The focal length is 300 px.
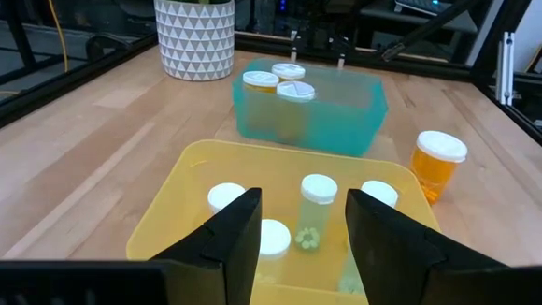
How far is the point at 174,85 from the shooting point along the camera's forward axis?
0.514 m

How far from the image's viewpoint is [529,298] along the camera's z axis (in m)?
0.037

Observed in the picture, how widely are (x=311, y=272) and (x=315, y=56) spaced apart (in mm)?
549

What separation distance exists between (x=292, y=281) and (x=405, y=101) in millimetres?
436

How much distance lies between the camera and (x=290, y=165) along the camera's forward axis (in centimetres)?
26.1

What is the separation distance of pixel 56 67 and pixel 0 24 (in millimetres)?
1426

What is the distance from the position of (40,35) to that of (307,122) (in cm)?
416.6

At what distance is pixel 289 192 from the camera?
27.5cm

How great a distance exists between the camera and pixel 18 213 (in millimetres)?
263

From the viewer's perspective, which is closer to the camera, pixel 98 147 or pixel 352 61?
pixel 98 147

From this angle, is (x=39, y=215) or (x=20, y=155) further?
(x=20, y=155)

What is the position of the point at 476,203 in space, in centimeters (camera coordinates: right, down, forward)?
(22.5, 5.6, 32.4)

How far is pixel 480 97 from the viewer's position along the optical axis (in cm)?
59.9

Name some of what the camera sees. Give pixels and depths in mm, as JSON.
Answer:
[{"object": "orange bottle", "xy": [438, 166], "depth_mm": 288}]

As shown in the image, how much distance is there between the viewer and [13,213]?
26.2cm

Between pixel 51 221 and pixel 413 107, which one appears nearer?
pixel 51 221

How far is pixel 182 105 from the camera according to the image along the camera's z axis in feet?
1.502

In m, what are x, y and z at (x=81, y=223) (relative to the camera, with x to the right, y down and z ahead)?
(-0.162, 0.061, 0.261)
